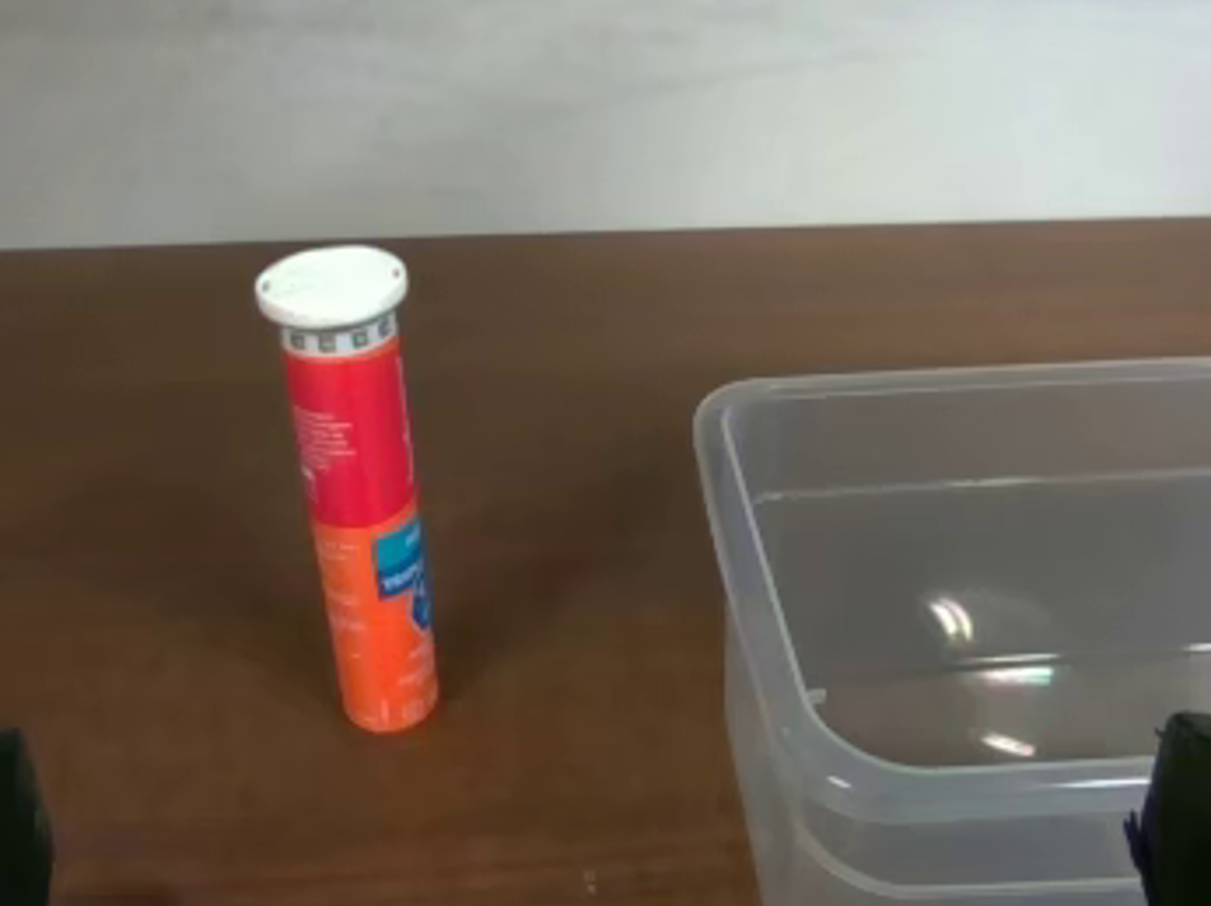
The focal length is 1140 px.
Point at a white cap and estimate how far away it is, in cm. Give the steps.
Location: (327, 288)
Edge pixels: (257, 286), (404, 286)
Apparent span = 404 - 257 = 147 px
Real span ≈ 3.4 cm
Depth = focal length × real span / apparent span = 1140 × 3.4 / 147 = 26.4 cm
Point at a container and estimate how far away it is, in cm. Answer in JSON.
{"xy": [1065, 550], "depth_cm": 32.3}
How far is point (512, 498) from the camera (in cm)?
42.2
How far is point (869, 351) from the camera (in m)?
0.516
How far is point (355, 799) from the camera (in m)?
0.304
